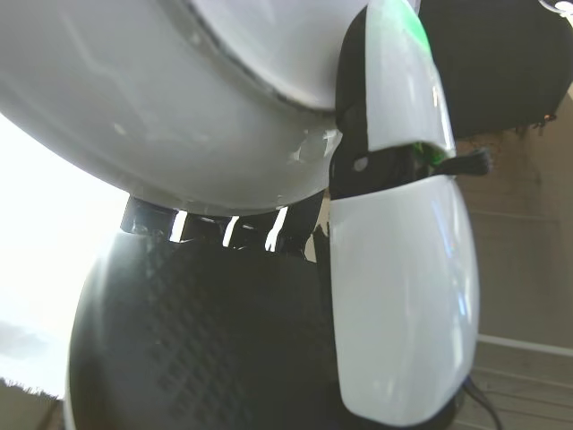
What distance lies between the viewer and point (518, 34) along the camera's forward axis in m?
0.84

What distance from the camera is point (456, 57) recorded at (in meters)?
0.90

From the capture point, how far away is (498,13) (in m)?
0.81

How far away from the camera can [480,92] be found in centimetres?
98.3

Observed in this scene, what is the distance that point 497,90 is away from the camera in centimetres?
97.1

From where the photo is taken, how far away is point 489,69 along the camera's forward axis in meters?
0.93

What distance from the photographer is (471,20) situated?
0.82m
